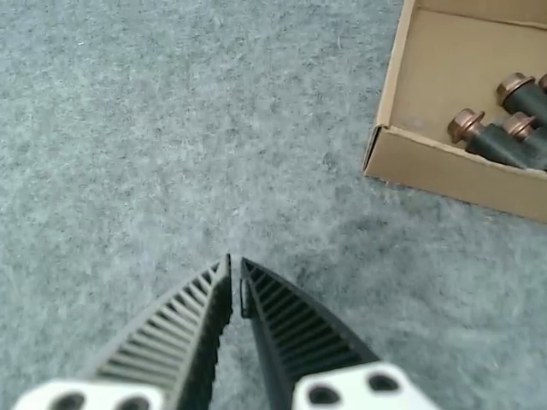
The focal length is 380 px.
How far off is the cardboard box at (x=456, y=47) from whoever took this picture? Roughly 22.6 centimetres.
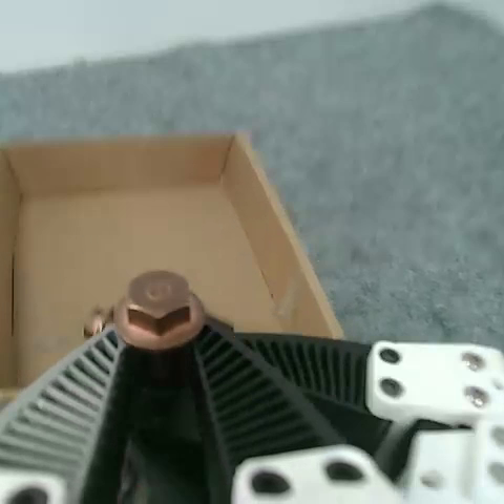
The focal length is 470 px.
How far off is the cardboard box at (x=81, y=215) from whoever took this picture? Roughly 29.5 centimetres.
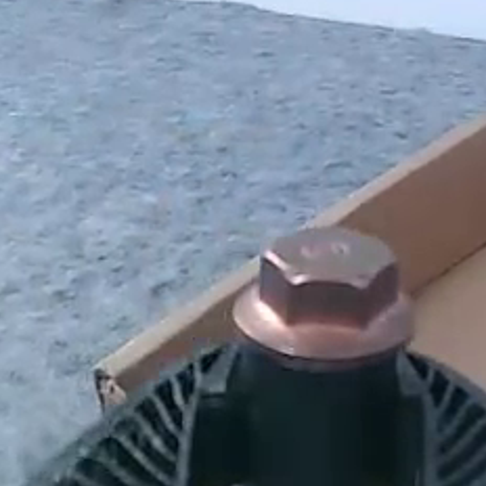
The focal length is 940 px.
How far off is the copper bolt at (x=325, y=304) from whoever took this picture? Roughly 10.9 centimetres.
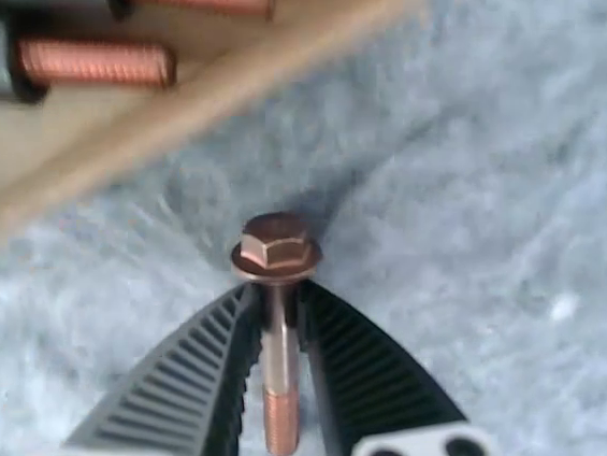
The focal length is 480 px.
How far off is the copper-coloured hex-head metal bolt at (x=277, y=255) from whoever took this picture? Roughly 11.1 centimetres.
